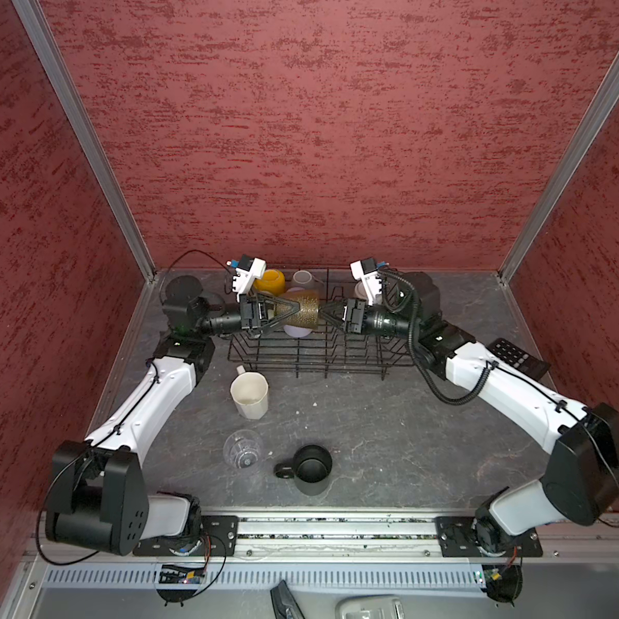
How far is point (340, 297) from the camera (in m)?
0.693
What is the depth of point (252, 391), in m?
0.903
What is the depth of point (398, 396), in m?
0.959
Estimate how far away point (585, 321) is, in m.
0.925
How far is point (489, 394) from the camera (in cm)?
53.5
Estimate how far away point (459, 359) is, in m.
0.572
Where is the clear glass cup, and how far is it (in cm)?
(243, 449), 86.2 cm
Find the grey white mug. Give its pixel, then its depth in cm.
(304, 277), 105.1 cm
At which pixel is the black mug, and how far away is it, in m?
(310, 468), 0.834 m
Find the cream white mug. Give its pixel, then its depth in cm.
(249, 390), 90.2 cm
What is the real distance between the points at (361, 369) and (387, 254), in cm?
41.9
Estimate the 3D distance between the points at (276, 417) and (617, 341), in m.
0.798
